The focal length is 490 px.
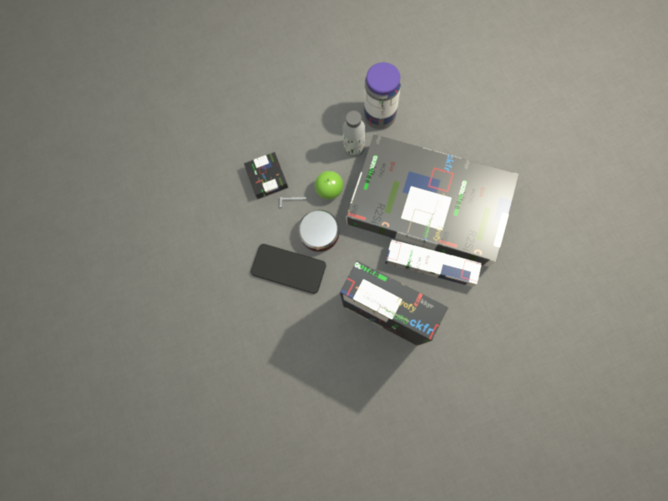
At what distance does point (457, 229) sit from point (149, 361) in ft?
2.235

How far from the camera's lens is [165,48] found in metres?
1.175

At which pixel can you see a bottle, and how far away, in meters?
(354,134), 0.988 meters

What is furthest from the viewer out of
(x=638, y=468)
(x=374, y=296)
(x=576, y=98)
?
(x=576, y=98)

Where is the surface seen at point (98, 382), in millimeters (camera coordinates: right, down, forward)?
(-479, 268, 1002)

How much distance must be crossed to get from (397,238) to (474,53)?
48.1 cm

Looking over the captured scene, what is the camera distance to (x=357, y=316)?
3.304 feet

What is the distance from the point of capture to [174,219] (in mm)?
1075

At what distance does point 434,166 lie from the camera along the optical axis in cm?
101.4

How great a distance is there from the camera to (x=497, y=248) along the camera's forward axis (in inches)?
38.13

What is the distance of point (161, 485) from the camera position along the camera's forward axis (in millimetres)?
951

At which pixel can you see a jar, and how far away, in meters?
[382, 95], 0.966 meters

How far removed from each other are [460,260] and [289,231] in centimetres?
36.2

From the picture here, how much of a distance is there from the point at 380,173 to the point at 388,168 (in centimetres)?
2.1

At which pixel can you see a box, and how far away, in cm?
(433,263), 98.7 cm

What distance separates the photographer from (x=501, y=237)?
0.973m

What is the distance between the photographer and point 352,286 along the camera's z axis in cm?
81.3

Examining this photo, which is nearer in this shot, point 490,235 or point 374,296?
point 374,296

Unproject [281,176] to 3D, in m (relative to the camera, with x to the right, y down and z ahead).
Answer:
(-0.112, -0.159, 1.056)

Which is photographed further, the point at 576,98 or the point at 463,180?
the point at 576,98
